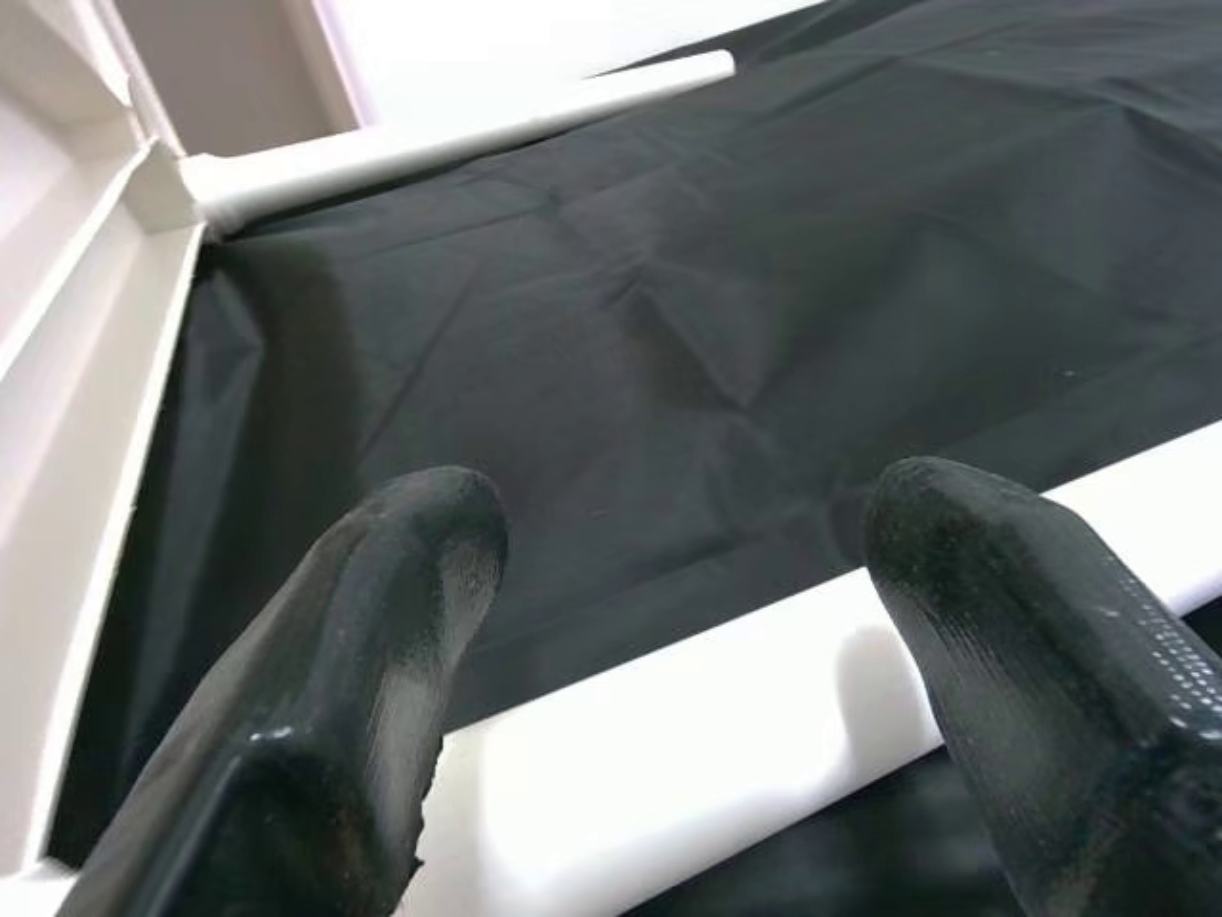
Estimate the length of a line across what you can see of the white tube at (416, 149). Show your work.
Actual span ≈ 34.9 cm
Edges: (196, 197), (680, 93)
Span in pixels = √((680 − 196)² + (197 − 93)²) = 495 px
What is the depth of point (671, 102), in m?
0.574
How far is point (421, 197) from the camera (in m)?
0.488
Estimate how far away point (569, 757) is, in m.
0.116
